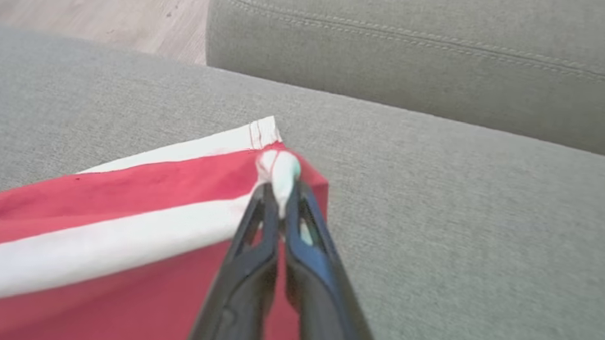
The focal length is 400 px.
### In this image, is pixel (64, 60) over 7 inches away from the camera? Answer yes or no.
yes

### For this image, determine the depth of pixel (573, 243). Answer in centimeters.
approx. 22 centimeters

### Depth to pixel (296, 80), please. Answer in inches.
approx. 16 inches

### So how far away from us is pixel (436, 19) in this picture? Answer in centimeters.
approx. 35 centimeters

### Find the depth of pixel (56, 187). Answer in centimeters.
approx. 22 centimeters

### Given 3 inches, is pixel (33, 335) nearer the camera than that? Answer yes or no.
no

